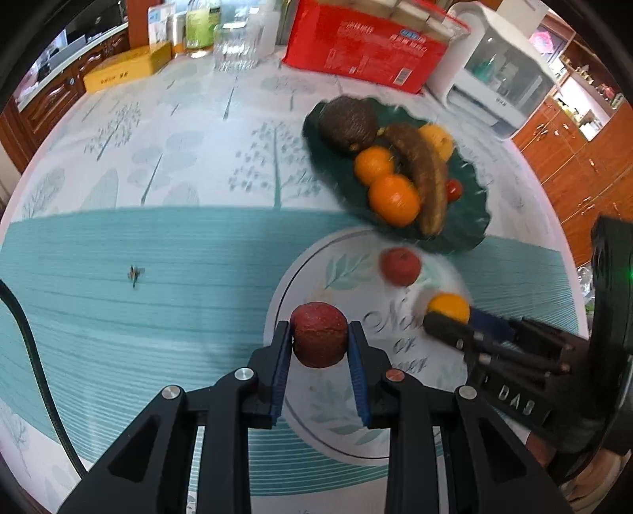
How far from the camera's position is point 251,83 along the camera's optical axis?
0.281m

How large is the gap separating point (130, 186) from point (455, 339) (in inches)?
11.86

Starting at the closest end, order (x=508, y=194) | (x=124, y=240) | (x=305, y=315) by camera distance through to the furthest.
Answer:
(x=305, y=315)
(x=124, y=240)
(x=508, y=194)

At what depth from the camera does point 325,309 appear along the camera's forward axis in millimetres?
114

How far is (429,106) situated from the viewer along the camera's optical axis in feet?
1.247

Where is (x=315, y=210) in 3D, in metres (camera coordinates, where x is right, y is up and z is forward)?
(0.000, 0.051, 0.210)

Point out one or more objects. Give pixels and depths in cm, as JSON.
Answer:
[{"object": "dark red lychee", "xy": [319, 333], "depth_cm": 10.7}, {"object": "tablecloth", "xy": [119, 301], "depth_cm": 14.2}]

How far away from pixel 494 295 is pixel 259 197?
0.274 meters

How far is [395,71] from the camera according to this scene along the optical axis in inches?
12.93

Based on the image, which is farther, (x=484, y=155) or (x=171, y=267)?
(x=484, y=155)

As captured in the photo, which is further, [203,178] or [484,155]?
[484,155]

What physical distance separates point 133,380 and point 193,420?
0.376ft

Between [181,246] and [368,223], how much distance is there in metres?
0.162

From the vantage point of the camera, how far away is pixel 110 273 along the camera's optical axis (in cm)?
14.7

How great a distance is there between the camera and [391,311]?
190mm

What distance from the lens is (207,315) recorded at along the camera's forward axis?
0.517 ft

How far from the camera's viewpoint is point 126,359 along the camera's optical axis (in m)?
0.128

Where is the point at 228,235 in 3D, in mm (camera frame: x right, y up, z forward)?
(-69, 26, 184)
